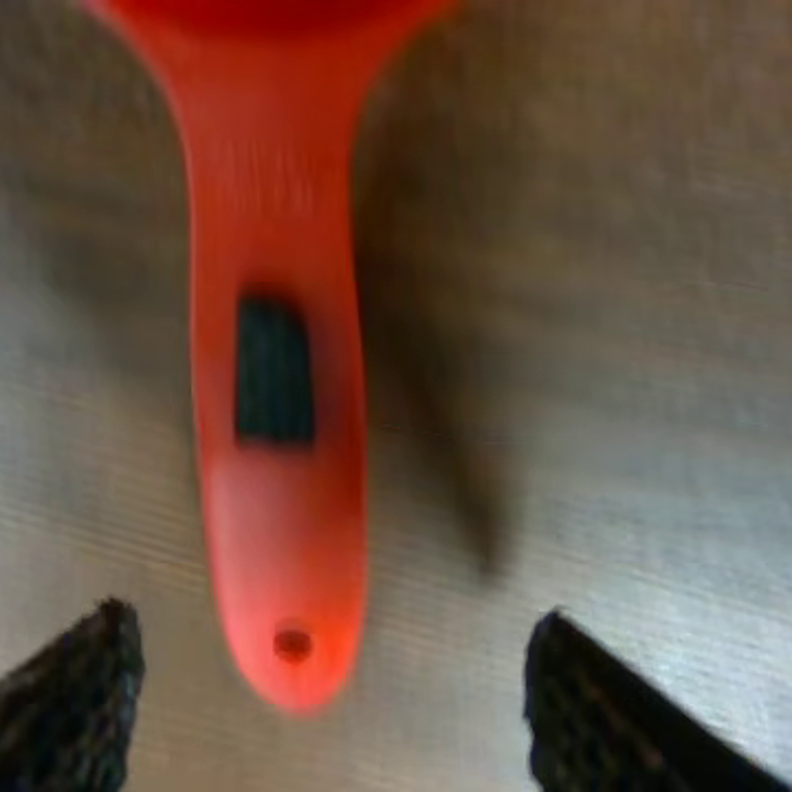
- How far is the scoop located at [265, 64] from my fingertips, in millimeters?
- Around 71 millimeters.
